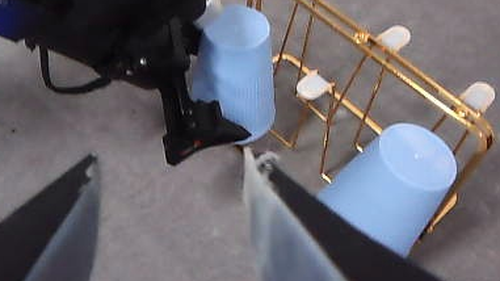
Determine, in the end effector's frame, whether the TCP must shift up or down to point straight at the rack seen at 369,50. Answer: down
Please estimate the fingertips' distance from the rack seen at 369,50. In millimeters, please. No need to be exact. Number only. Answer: 346
